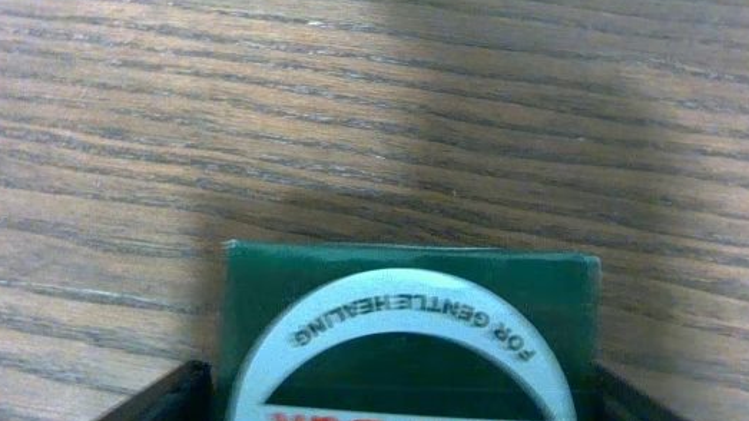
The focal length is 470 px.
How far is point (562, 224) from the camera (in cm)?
10.4
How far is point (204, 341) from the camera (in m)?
0.10
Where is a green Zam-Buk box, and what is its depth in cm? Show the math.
Pixel: (404, 367)
Endpoints: (220, 358), (592, 366)
Span in pixels = sqrt((592 - 220)^2 + (366 - 358)^2) = 372 px
Physical span ≈ 6.2 cm
Distance from the camera = focal length * physical span / span in pixels = 470 * 6.2 / 372 = 7.8 cm
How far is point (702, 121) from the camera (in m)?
0.10
